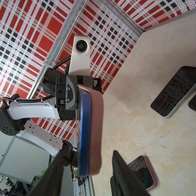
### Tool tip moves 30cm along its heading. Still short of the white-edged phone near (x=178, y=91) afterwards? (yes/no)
No.

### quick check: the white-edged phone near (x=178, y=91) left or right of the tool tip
Right.

